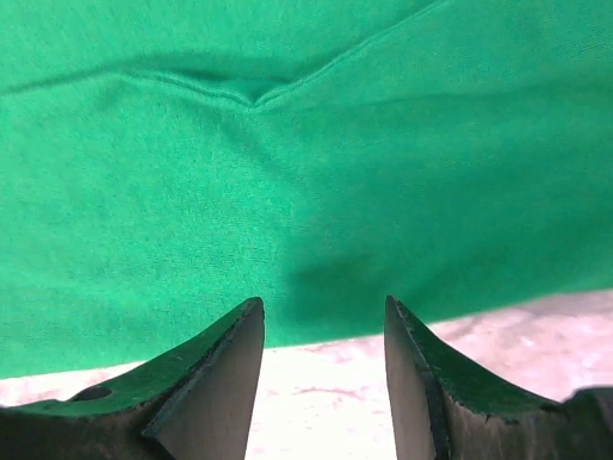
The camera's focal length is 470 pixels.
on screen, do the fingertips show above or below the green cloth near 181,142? Below
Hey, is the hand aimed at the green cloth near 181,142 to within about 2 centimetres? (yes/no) No
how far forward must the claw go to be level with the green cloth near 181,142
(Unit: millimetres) 43 millimetres
